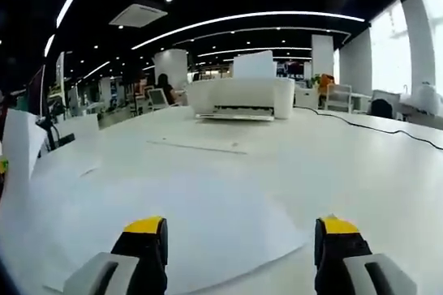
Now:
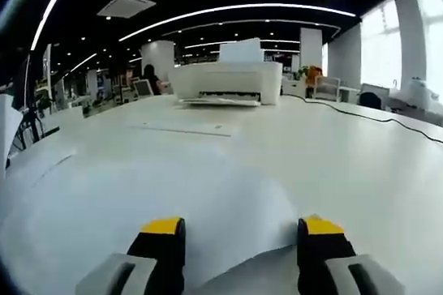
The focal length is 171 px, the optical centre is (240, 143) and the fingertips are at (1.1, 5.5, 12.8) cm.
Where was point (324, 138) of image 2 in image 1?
[334, 155]
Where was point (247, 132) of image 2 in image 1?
[261, 149]
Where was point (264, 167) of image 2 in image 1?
[278, 184]
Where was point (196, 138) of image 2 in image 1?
[213, 155]
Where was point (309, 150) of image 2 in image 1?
[319, 167]
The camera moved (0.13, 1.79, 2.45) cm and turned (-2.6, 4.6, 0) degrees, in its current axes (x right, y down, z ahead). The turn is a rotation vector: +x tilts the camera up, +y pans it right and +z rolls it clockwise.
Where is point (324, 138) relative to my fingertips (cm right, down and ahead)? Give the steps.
Same point in image 1: (334, 155)
Lens distortion: too large to triangulate
Estimated depth ≈ 28.6 cm
Right of the camera ≈ 15.4 cm
Down from the camera ≈ -0.9 cm
From the fingertips = (right, down, depth) − fingertips = (15.4, -0.9, 28.6) − (1.1, 5.5, 12.8) = (14.3, -6.4, 15.8) cm
Between the fingers? no
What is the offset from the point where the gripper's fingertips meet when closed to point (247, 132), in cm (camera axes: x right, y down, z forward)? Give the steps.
Same point in image 1: (261, 149)
Lens distortion: small
With the camera's turn undone = (261, 149) rotated by (2.6, -4.6, 0) degrees = (247, 141)
Disparity in y = 141 − 132 = 9 px, too small to triangulate
Estimated depth ≈ 31.5 cm
Right of the camera = (x − centre x) × depth / focal length = (247 − 240) × 31.5 / 171 = 1.3 cm
Down from the camera = (y − centre y) × depth / focal length = (132 − 143) × 31.5 / 171 = -2.0 cm
From the fingertips = (right, down, depth) − fingertips = (1.3, -2.0, 31.5) − (1.1, 5.5, 12.8) = (0.2, -7.5, 18.7) cm
Between the fingers? no
